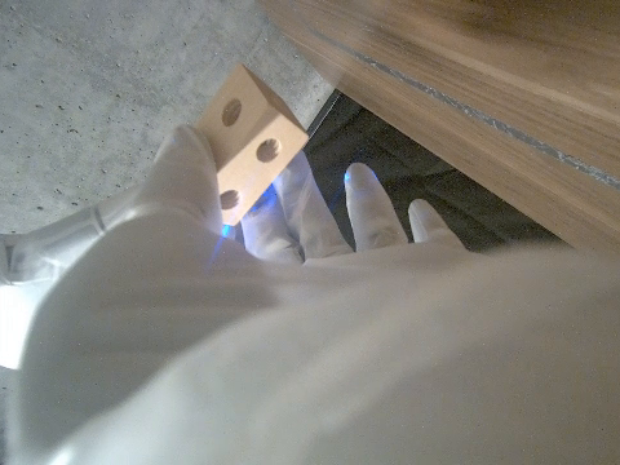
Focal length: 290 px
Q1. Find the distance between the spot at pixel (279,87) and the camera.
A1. 0.771 m

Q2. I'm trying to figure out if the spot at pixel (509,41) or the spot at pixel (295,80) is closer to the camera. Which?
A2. the spot at pixel (509,41)

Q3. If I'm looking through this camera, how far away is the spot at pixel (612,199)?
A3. 0.227 m

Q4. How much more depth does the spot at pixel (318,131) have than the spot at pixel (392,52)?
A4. 0.501 m

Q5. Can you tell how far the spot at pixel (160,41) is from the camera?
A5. 0.599 m

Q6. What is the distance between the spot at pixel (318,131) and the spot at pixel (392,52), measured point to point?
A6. 0.511 m

